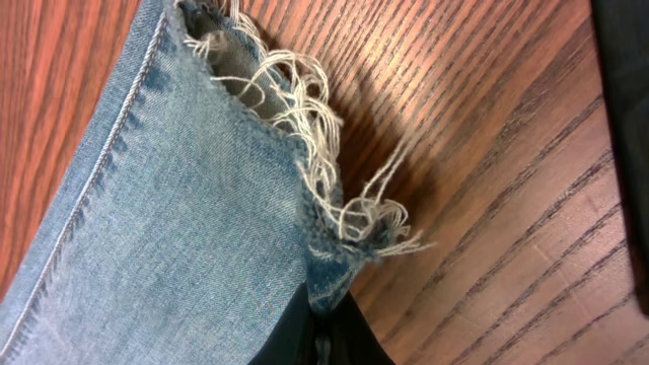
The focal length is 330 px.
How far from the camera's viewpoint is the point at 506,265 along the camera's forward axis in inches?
3.97

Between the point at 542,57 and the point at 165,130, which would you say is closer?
the point at 542,57

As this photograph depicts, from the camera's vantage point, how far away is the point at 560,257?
9.5 centimetres

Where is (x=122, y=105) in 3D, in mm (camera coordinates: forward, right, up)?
(113, -69, 26)

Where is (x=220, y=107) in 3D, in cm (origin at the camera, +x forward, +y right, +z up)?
(9.8, -3.0, 2.2)

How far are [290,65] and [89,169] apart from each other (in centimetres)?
8.8

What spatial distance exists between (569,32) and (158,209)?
0.131 meters

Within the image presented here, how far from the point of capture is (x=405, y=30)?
0.093 meters

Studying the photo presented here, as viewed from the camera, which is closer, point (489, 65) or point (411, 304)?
point (489, 65)

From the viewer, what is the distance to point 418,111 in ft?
0.319

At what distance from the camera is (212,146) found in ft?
0.331

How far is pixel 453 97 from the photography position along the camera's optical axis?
0.093 m

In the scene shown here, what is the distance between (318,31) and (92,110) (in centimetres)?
10.5

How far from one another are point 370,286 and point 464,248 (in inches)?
1.40

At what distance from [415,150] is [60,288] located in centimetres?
16.6

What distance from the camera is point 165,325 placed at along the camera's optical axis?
0.428ft

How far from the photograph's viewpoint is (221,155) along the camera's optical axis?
0.100 metres

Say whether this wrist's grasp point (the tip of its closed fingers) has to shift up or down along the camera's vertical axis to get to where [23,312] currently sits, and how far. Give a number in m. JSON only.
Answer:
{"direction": "down", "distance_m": 0.032}

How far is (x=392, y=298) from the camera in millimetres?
117

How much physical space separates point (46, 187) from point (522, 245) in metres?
0.211

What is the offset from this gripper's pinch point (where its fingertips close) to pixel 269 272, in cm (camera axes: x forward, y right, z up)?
(1.1, -1.7, 0.5)

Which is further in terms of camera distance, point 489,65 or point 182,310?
point 182,310

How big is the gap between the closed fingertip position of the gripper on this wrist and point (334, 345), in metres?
0.030

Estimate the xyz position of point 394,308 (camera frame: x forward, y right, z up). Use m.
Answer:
(0.118, 0.026, -0.046)

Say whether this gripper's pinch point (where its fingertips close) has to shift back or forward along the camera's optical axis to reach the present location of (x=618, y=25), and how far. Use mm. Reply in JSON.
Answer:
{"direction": "back", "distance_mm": 18}
